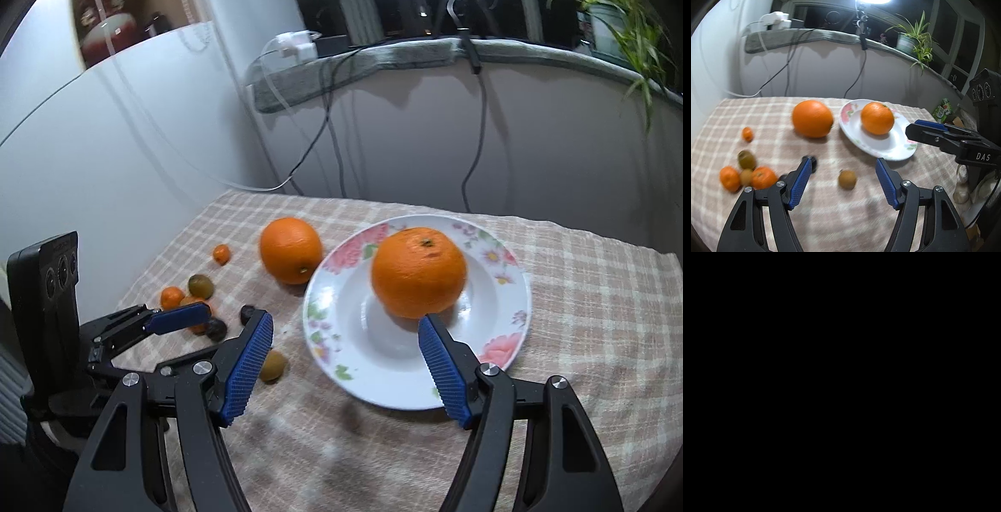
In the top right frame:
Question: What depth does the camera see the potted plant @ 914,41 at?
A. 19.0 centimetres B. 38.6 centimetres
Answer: B

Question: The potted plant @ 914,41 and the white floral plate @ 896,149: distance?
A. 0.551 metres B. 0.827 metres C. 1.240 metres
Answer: A

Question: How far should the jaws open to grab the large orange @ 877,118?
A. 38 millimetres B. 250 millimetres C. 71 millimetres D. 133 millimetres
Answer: C

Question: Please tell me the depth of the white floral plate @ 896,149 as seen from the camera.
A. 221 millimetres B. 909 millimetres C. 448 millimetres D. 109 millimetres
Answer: A

